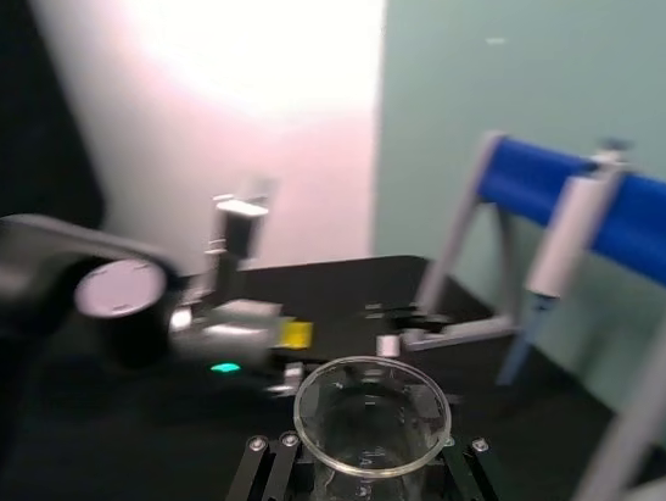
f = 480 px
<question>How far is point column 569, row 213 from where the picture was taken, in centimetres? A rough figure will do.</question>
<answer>Depth: 38 cm.</answer>
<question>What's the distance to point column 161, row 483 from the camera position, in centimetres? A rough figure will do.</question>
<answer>Close to 41 cm.</answer>
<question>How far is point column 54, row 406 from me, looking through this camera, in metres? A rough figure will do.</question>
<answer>Close to 0.50 m.</answer>
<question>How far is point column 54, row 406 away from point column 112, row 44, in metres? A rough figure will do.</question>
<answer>Estimated: 0.67 m.</answer>
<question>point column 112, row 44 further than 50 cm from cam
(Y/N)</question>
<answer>Y</answer>
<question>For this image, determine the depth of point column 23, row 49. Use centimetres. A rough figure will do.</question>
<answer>Around 75 cm.</answer>
